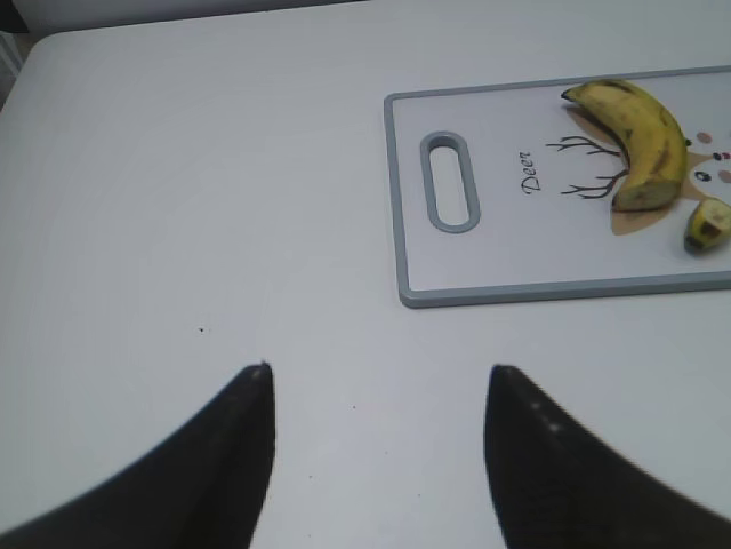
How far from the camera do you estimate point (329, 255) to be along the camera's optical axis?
0.429 meters

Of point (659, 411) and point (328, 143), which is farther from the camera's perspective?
point (328, 143)

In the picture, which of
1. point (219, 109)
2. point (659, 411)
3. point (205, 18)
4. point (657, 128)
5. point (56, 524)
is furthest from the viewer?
point (205, 18)

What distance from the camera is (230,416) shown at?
3.66 inches

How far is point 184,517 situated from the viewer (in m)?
0.067

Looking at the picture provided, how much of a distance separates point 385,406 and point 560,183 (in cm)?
22.9

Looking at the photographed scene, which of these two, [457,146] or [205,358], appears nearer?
[205,358]

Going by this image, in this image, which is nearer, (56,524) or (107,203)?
(56,524)

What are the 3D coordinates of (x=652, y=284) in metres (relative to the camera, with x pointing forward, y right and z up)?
(0.387, 0.195, -0.018)

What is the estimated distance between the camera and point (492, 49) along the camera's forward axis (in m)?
0.559

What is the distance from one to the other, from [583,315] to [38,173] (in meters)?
0.478

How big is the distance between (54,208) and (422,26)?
0.398 m

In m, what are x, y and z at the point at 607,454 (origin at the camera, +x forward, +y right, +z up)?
(0.085, 0.036, -0.029)

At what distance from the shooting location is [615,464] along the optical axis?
82 millimetres

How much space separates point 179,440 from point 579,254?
0.370 meters

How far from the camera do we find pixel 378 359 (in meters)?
0.374

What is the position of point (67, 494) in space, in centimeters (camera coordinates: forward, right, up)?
(34.1, -18.1, -14.2)

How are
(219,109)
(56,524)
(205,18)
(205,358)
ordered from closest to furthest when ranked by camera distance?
(56,524) < (205,358) < (219,109) < (205,18)

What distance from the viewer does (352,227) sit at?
444mm

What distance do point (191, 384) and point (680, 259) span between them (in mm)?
348

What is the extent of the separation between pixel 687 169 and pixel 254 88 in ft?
1.292

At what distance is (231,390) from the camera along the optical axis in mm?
102

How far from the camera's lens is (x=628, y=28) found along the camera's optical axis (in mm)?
559
